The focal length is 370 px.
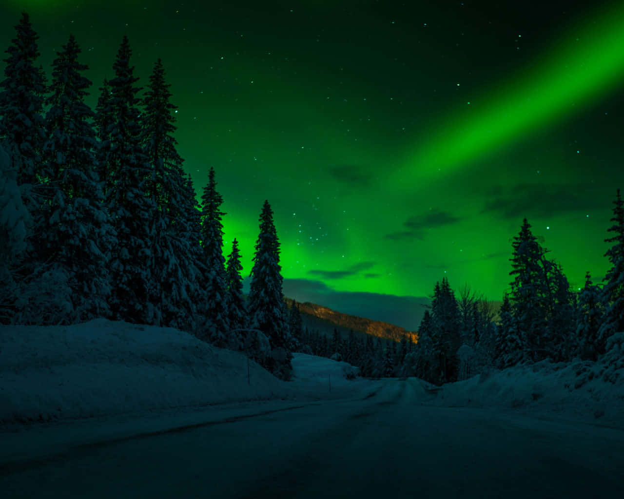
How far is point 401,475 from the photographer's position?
3.22 meters

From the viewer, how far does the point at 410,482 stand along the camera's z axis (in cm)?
304

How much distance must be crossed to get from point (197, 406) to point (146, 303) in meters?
11.2

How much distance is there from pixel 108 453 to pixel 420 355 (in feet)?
247

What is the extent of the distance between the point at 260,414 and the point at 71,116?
20.3m

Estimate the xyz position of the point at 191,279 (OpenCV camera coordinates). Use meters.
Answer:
(-8.57, 2.17, 26.25)

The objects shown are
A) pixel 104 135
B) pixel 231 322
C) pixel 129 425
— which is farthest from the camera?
pixel 231 322

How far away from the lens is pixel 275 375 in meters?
35.5

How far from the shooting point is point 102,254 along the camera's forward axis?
19078 millimetres

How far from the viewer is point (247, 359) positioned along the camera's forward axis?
1984cm

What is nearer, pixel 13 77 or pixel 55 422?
pixel 55 422

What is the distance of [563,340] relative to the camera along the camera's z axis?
34344mm

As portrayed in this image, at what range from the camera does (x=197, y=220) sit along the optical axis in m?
34.0

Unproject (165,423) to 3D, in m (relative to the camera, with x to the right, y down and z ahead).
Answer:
(-2.71, 3.22, 6.82)

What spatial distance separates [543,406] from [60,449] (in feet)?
40.7

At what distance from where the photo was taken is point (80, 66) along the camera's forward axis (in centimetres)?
2097

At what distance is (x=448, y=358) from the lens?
59906mm

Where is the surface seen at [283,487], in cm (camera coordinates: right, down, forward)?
(-22, 187, 291)

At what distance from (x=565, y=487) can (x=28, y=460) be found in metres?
5.15

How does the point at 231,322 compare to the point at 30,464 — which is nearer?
the point at 30,464

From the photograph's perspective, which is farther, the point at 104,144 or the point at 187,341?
the point at 104,144

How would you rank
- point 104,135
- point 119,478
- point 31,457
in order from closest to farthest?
1. point 119,478
2. point 31,457
3. point 104,135

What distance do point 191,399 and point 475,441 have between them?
10648 millimetres
